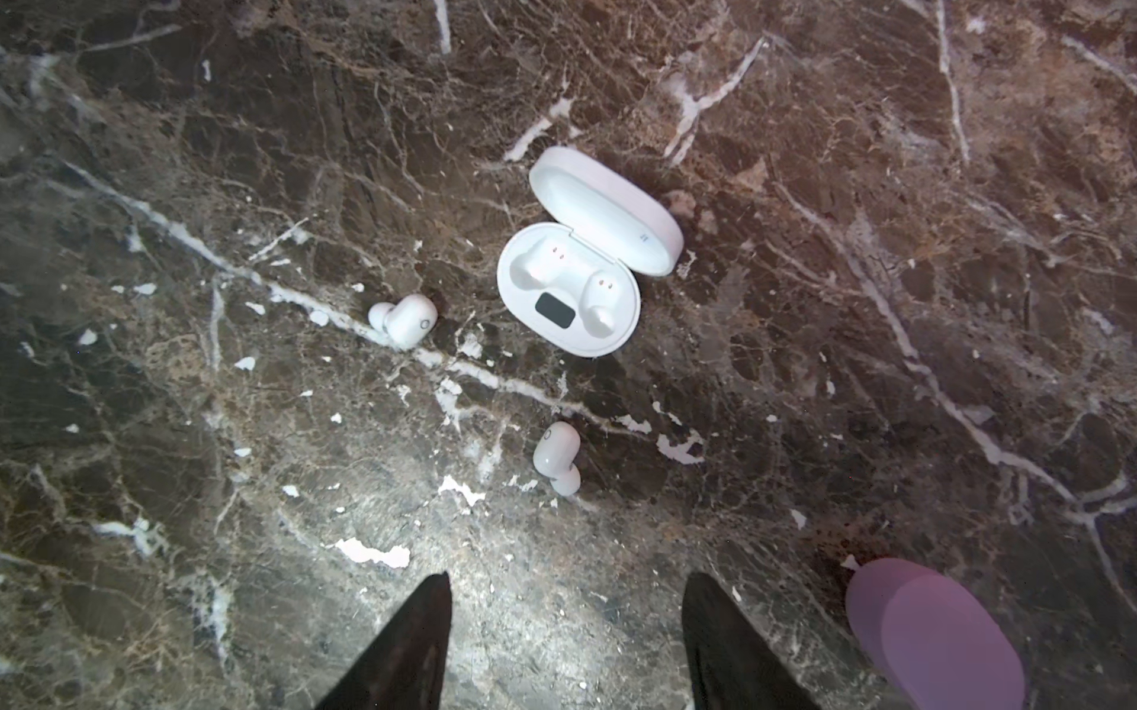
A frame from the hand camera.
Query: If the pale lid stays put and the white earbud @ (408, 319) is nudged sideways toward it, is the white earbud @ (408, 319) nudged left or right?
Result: right
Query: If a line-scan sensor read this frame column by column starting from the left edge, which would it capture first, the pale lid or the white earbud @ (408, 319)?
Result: the white earbud
